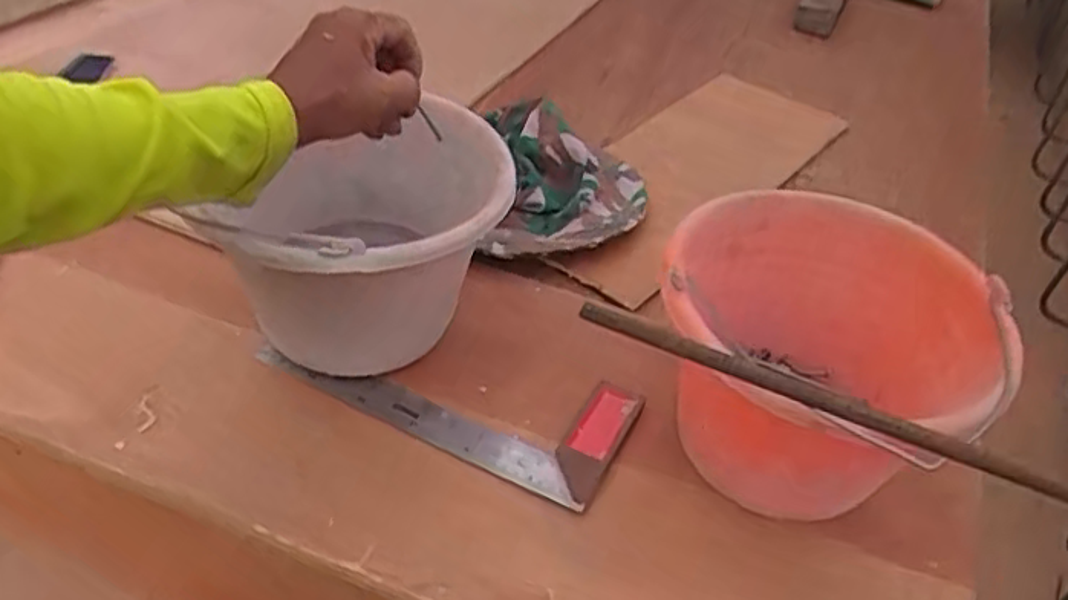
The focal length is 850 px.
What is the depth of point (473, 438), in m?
0.687
